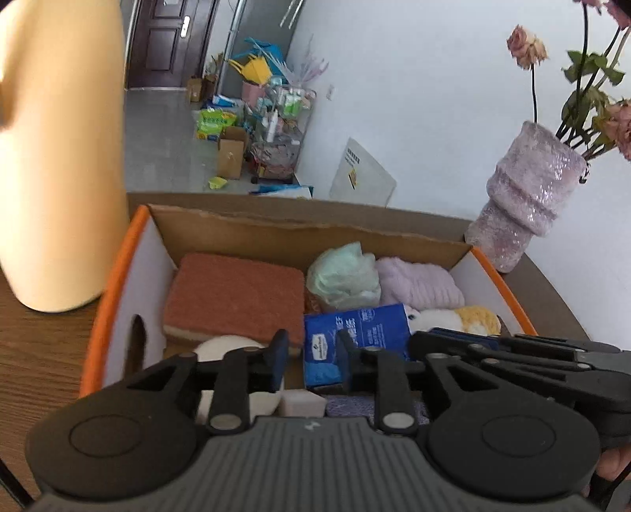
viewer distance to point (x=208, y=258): 0.221 meters
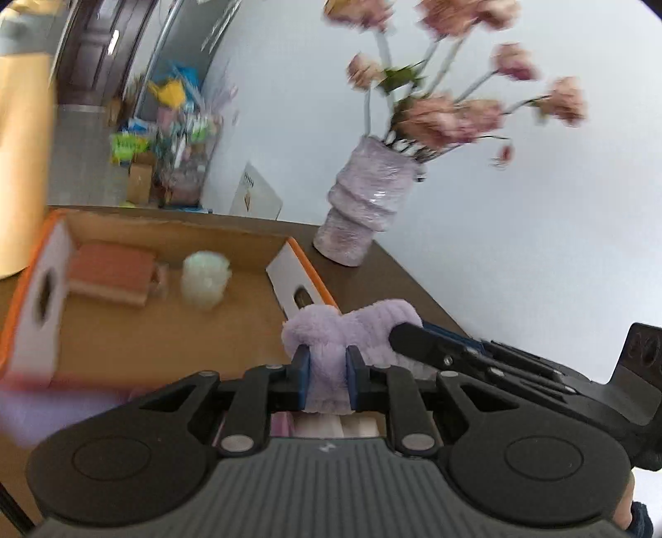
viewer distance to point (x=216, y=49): 2.066 meters
